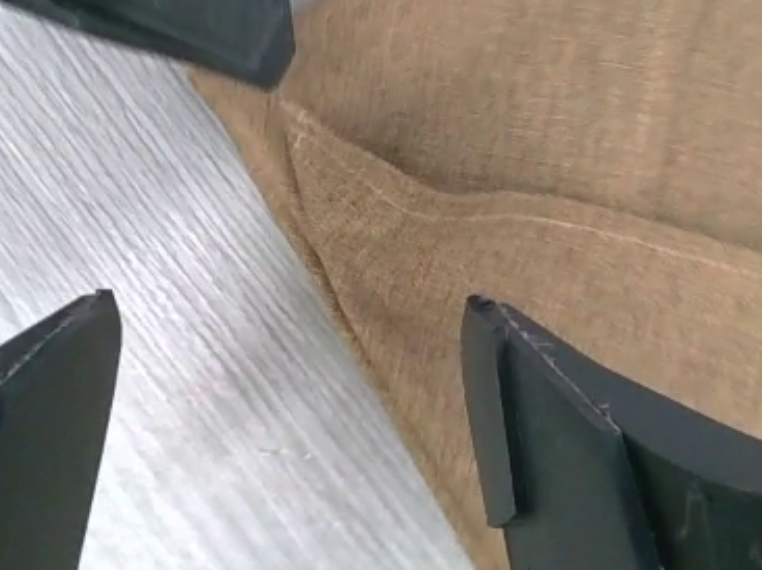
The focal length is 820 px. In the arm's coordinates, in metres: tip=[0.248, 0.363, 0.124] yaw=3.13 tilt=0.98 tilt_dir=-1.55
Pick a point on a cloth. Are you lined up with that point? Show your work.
Cloth: at (648, 102)
Going straight down, the gripper lands at: (315, 320)
Offset right in the picture ≈ 0.105 m
Offset up in the picture ≈ 0.069 m
Picture right, in the arm's axes = (cos(yaw), sin(yaw)) = (cos(3.13), sin(3.13)) = (-1.000, 0.012)
Picture up, in the arm's axes = (-sin(yaw), cos(yaw)) = (-0.012, -1.000)
Move = offset right * picture right + offset up * picture up = 0.105 * (-1.000, 0.012) + 0.069 * (-0.012, -1.000) = (-0.106, -0.068) m
Target = tip + move = (0.248, 0.363) + (-0.106, -0.068) = (0.142, 0.295) m
Length of the move = sqrt((-0.106)^2 + (-0.068)^2) = 0.126 m
Lined up (within 0.02 m)? 0.126 >= 0.02, so no
